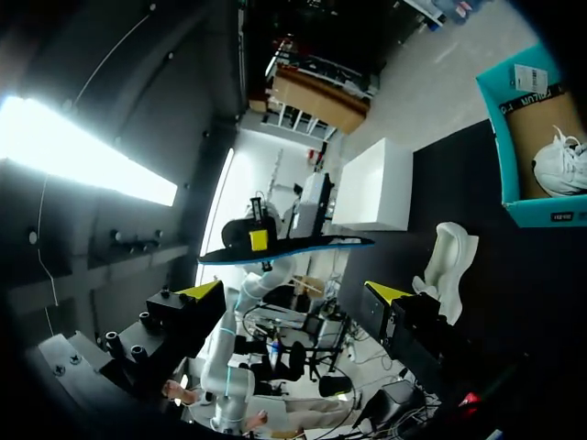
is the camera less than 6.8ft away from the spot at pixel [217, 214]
nope
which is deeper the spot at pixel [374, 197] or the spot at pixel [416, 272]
The spot at pixel [374, 197] is deeper.
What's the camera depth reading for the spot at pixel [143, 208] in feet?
8.9ft.
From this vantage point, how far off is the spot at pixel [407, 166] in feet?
The depth is 2.0ft.
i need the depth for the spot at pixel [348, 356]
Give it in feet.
Roughly 5.6ft.
